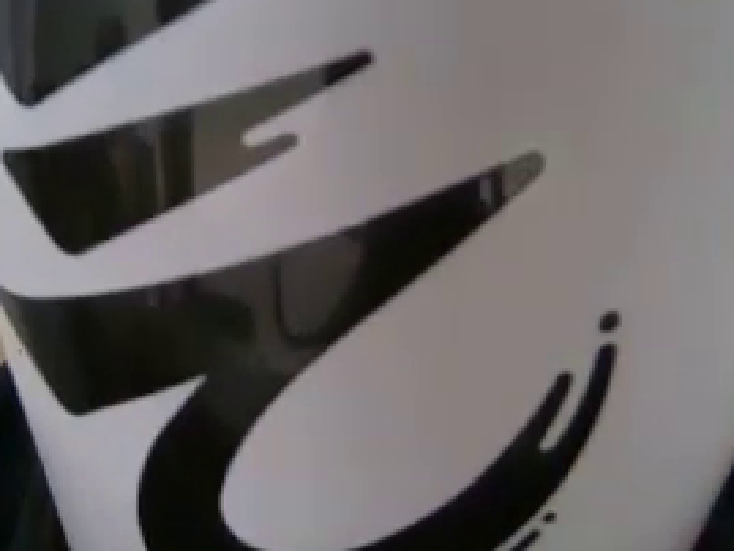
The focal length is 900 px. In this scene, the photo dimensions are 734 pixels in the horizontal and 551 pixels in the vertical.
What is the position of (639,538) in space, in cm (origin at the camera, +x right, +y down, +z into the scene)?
(2.2, 2.1, 7.4)

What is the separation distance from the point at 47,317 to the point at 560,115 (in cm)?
3.8

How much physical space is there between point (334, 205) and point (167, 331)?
15 mm

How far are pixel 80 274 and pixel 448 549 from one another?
1.32 inches

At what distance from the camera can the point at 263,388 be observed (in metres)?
0.060

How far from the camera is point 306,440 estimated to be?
2.42 inches

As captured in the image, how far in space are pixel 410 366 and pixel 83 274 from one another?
0.023m

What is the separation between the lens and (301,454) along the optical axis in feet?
0.204

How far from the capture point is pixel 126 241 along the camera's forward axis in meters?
0.058

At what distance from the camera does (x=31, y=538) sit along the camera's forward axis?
7.7 centimetres

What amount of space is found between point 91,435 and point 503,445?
3.1 cm

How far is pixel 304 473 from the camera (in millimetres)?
63

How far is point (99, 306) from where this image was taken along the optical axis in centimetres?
6.0

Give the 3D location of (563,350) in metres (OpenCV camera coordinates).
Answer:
(0.013, 0.005, 0.061)

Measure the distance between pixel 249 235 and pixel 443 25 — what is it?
0.055ft

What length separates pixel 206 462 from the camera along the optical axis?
6.4cm

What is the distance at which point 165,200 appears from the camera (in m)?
0.056

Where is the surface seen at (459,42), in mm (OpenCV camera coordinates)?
(5, -13, 51)
